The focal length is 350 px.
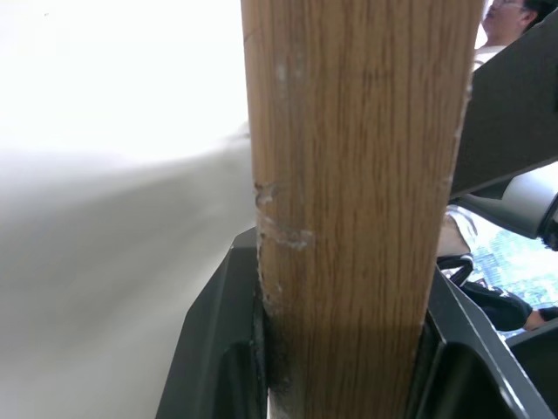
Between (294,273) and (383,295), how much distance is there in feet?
0.051

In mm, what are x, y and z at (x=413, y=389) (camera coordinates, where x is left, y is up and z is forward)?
(-26, -34, 65)

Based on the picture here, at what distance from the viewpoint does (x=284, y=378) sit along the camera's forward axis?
67 millimetres

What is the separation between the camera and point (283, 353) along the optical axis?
64 mm

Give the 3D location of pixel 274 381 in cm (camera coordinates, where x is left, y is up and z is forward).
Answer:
(0.1, -3.4, 6.8)

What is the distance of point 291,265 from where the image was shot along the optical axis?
0.058m

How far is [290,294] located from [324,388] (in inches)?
0.84

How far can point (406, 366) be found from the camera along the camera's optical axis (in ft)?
0.205

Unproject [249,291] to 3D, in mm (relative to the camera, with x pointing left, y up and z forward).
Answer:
(5, -15, 64)

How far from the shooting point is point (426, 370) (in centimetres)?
6.1

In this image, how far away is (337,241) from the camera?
0.056 metres

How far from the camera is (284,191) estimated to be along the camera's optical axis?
0.056 m

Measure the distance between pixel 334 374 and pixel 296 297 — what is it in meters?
0.018

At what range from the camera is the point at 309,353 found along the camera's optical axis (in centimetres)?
6.2

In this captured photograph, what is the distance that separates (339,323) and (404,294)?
0.040 feet

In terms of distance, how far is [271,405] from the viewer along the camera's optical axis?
0.233 ft
